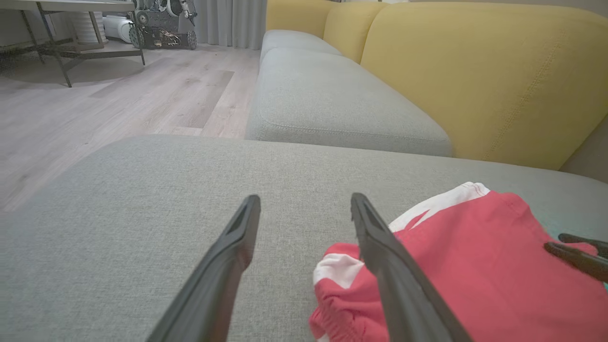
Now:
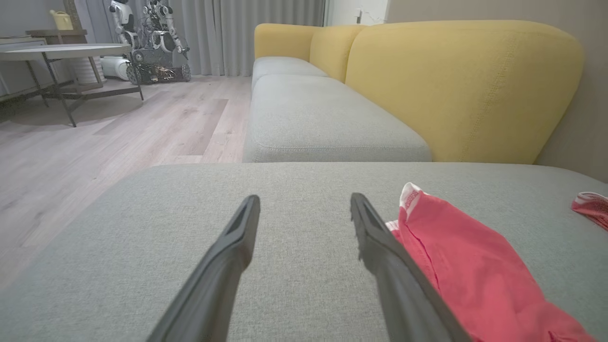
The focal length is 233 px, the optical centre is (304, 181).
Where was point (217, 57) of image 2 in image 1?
[226, 26]
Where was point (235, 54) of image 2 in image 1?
[245, 24]
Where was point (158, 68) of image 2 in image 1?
[163, 33]
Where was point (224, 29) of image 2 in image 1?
out of view
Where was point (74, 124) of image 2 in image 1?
[69, 84]
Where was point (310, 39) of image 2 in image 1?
[326, 14]
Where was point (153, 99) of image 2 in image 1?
[154, 65]
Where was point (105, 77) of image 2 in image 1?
[107, 37]
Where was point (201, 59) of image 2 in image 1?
[208, 26]
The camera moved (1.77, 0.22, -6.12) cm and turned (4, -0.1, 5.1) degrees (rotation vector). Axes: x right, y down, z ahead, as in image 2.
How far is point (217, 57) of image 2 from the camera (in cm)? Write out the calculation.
Same point in image 1: (226, 26)
Lens distortion: small
With the camera's turn undone = (226, 26) rotated by (-4, 0.1, -5.1) degrees = (217, 56)
Disparity in y = 56 - 57 = -1 px, too small to triangulate
Estimated depth ≈ 325.7 cm
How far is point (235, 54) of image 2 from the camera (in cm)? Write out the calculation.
Same point in image 1: (245, 24)
Lens distortion: small
With the camera's turn undone = (245, 24) rotated by (-4, 0.1, -5.1) degrees = (235, 52)
Disparity in y = 52 - 54 = -2 px, too small to triangulate
Estimated depth ≈ 328.3 cm
